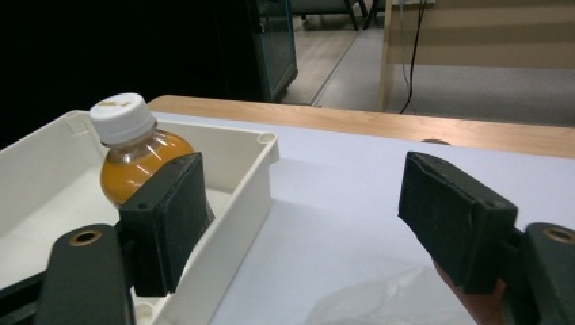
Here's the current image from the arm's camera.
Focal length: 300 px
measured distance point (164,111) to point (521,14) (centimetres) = 135.5
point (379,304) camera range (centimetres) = 22.4
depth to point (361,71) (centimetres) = 216.7
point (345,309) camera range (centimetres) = 22.5
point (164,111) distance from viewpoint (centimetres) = 56.9
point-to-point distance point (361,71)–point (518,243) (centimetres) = 226.7
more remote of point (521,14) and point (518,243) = point (521,14)
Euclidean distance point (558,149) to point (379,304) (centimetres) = 31.2
